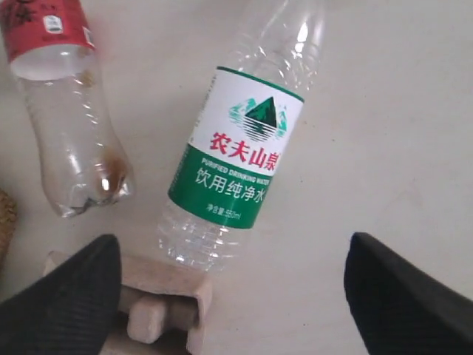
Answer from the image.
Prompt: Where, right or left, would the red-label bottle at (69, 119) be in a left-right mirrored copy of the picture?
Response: right

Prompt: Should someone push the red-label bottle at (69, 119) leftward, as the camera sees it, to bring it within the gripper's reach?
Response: no

